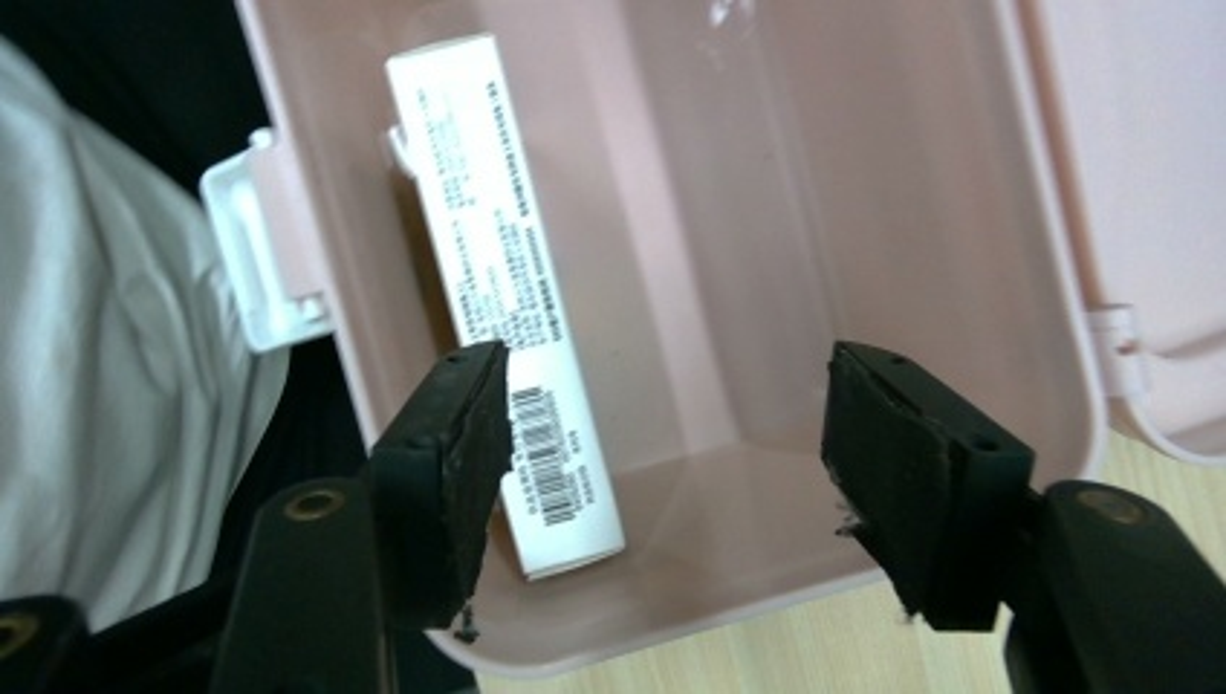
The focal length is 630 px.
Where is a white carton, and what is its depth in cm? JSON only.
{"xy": [498, 273], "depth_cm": 16.3}
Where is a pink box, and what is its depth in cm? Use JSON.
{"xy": [724, 478], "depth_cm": 22.3}
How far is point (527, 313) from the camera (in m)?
0.16
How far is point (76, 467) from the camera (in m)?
0.25
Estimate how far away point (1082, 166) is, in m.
0.15
